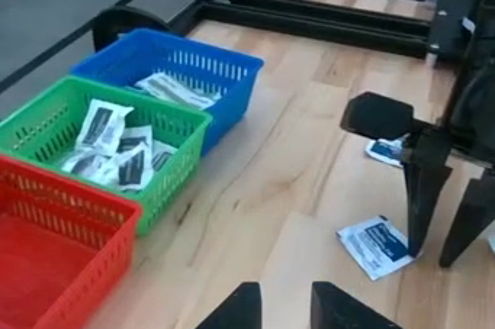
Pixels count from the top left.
Is a left pan the correct fix for the green bin at (99,142) being off-centre?
Yes
For a narrow frame that holds only half the photo, left or right, which half should go in so the part of the blue bin at (170,77) is included?
Left
If a spotlight crossed the photo starting at the right edge, would it light the green bin at (99,142) after or before lighting the centre?
After
